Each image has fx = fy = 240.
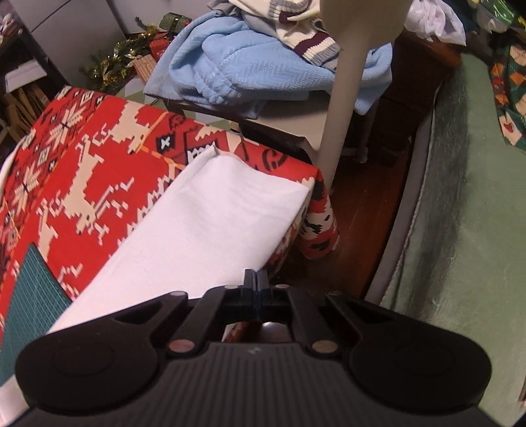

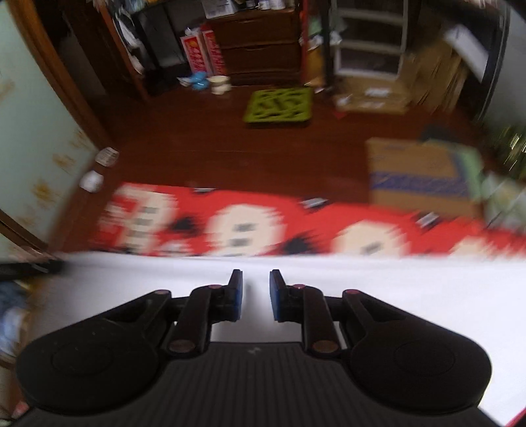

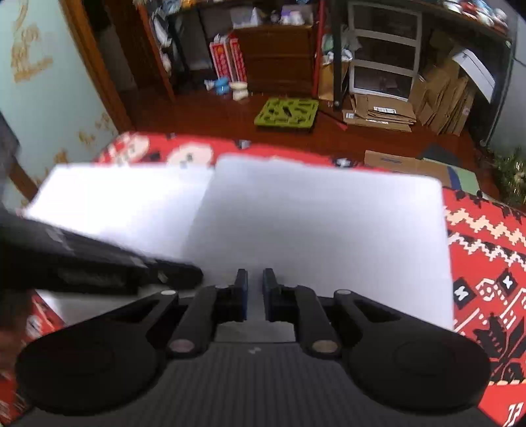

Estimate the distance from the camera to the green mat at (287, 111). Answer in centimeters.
120.1
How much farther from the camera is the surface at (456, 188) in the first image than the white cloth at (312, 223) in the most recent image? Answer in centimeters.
11.4
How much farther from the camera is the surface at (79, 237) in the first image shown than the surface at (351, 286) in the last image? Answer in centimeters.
7.3
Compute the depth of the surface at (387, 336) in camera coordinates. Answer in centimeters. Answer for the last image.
5.3
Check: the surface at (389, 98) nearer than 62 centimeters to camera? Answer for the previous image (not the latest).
Nope
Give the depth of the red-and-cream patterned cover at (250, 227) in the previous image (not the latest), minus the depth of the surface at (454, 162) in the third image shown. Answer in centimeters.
-63.4
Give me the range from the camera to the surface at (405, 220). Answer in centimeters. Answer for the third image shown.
18.1
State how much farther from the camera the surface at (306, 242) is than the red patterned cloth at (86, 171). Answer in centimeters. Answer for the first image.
10.7
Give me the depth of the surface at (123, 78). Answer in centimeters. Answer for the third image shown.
224.5
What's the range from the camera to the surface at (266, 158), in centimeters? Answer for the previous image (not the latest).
102.6
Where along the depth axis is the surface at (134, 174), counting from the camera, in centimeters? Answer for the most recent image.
27.6
